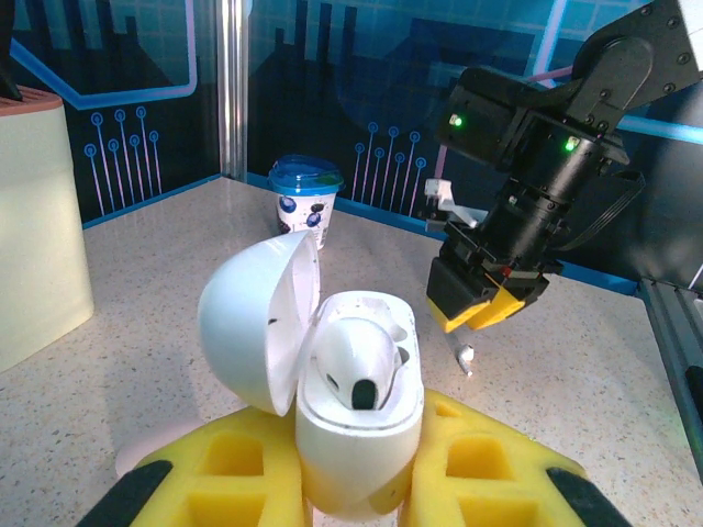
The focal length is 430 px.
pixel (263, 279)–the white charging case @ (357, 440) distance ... 3.0cm.
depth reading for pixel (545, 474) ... 6.2cm.
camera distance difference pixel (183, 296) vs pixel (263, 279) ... 38.8cm.
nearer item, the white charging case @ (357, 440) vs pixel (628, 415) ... The white charging case @ (357, 440).
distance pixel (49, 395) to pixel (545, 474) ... 38.3cm.
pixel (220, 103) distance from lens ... 77.1cm.
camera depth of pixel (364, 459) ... 6.2cm.
